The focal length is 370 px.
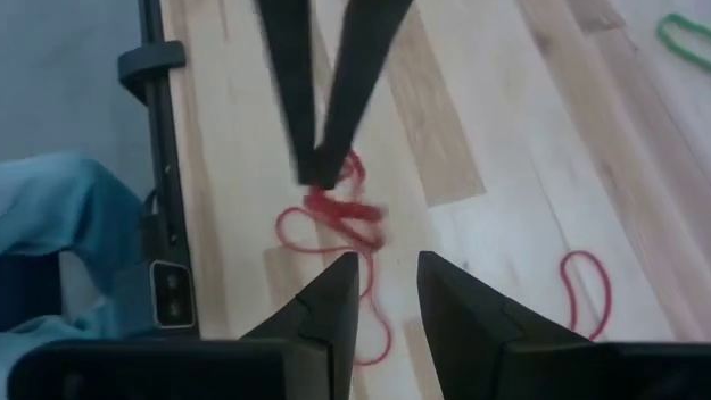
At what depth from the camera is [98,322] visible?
56.2cm

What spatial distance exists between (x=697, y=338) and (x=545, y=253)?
0.110 m

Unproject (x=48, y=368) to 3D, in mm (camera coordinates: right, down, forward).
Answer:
(-30, 17, 36)

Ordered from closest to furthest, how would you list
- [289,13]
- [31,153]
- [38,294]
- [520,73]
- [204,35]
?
[289,13] → [520,73] → [204,35] → [38,294] → [31,153]

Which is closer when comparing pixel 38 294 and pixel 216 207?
pixel 216 207

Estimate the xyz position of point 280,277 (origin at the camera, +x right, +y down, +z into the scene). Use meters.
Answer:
(-0.055, 0.057, 0.272)

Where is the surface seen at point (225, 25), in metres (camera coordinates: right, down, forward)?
(-0.119, -0.161, 0.342)

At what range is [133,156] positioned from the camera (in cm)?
118.1

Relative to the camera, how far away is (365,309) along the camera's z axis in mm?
263

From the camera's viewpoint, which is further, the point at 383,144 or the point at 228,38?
the point at 228,38

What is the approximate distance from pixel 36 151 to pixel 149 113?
4.099 feet

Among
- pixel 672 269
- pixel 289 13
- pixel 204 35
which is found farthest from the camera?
pixel 204 35

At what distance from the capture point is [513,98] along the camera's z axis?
30.7 centimetres

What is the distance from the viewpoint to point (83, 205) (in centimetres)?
63.3

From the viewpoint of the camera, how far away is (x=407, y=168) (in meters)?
0.293

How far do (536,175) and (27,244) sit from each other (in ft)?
2.507

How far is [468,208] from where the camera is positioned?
282mm

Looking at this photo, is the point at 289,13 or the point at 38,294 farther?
the point at 38,294

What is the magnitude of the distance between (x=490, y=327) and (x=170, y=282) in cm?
22.9

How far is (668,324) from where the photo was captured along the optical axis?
0.251 metres

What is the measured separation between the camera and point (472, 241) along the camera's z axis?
27.4 centimetres

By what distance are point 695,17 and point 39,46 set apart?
1814 mm

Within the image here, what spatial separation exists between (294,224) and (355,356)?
10.5cm
